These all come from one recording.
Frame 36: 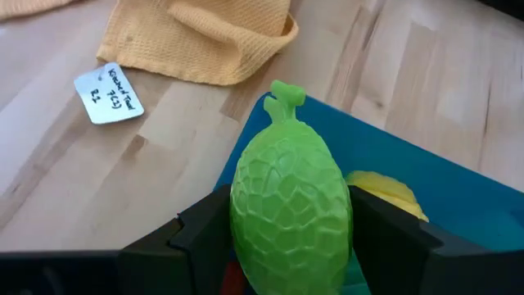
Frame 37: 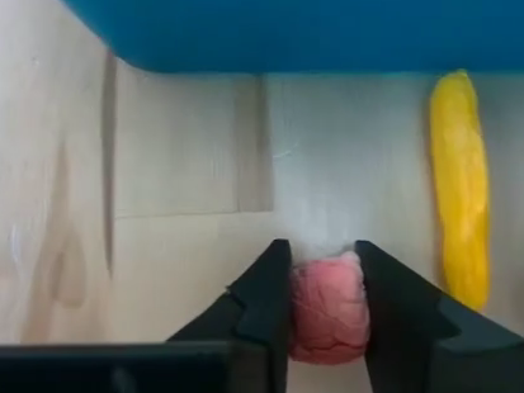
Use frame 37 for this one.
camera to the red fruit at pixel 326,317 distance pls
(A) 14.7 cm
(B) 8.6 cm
(B) 8.6 cm
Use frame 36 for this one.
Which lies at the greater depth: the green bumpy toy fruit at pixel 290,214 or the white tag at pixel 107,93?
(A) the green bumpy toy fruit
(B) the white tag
(B) the white tag
